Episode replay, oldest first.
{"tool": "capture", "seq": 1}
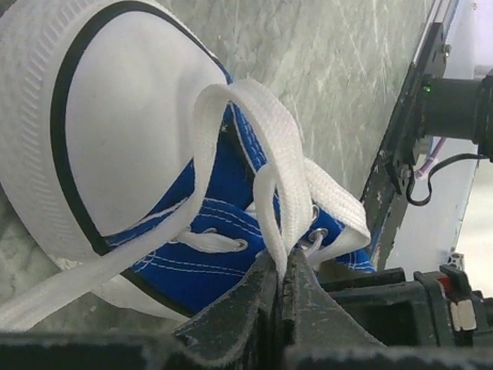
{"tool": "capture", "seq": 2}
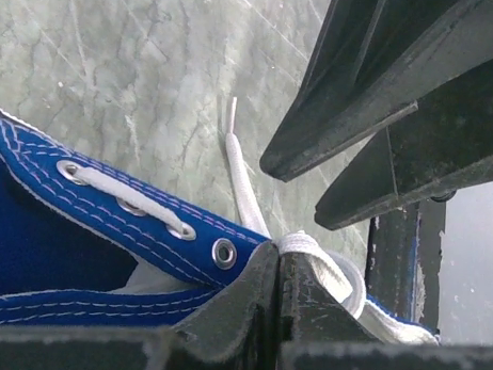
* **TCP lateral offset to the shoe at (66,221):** Left 5.5 centimeters
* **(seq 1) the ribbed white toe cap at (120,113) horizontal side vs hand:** Left
